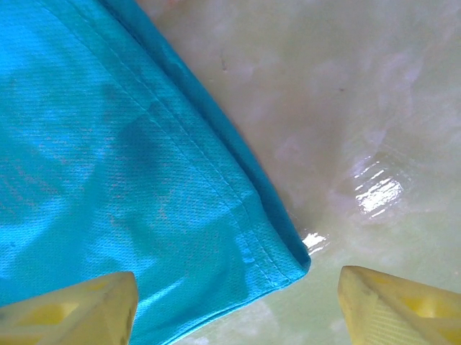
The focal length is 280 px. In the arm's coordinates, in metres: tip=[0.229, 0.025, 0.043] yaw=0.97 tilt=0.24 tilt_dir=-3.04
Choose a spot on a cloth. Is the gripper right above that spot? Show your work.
Cloth: at (128, 174)
Where the gripper would land: (247, 242)
Offset right in the picture ≈ -0.051 m
Offset up in the picture ≈ 0.029 m
Picture right, in the arm's axes = (cos(yaw), sin(yaw)) = (cos(0.97), sin(0.97)) = (0.565, 0.825)
Picture up, in the arm's axes = (-sin(yaw), cos(yaw)) = (-0.825, 0.565)
Move = offset right × picture right + offset up × picture up = -0.051 × (0.565, 0.825) + 0.029 × (-0.825, 0.565) = (-0.053, -0.026) m
Target = tip + move = (0.229, 0.025) + (-0.053, -0.026) = (0.176, -0.001) m
Distance to move = √((-0.053)² + (-0.026)²) = 0.059 m
Lined up (within 0.02 m)? 0.059 ≥ 0.02, so no
